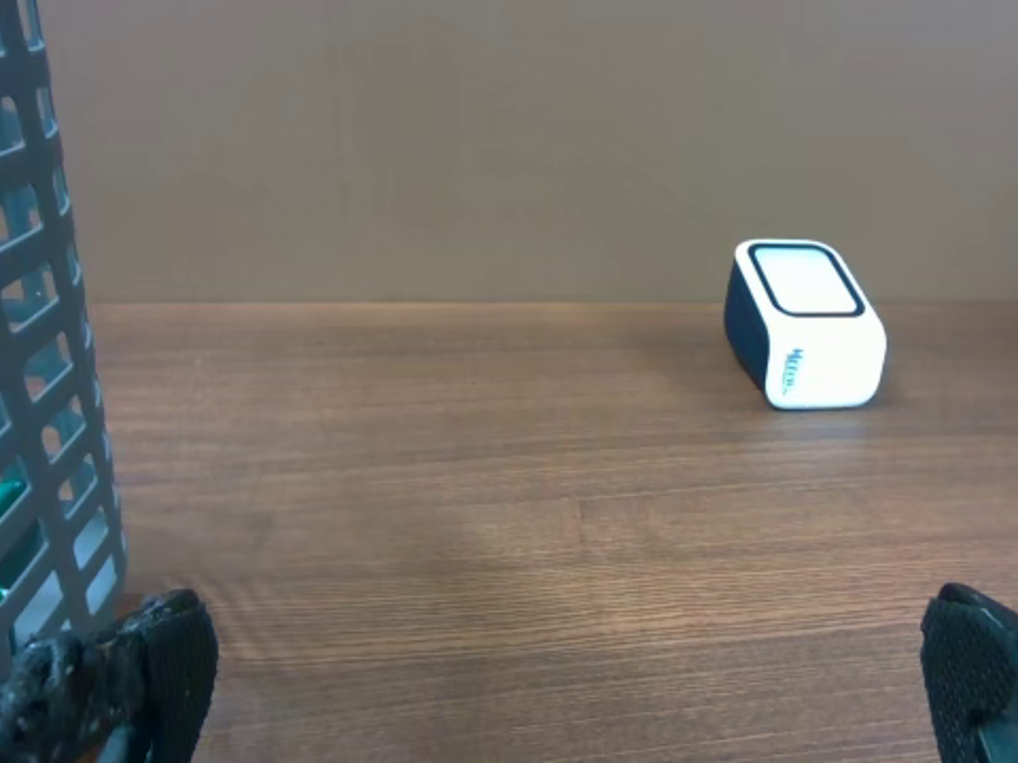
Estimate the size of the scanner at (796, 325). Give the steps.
Real size ≈ 11.7 cm
Opposite edges: (724, 325), (883, 325)
Size in pixels = 883 - 724 = 159 px
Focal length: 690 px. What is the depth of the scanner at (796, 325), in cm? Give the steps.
Distance from the camera = focal length * real size / size in pixels = 690 * 11.7 / 159 = 50.8 cm
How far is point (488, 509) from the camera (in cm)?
37.7
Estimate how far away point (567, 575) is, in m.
0.339
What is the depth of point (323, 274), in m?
0.590
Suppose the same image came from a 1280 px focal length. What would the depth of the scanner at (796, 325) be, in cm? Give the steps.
Distance from the camera = focal length * real size / size in pixels = 1280 * 11.7 / 159 = 94.2 cm
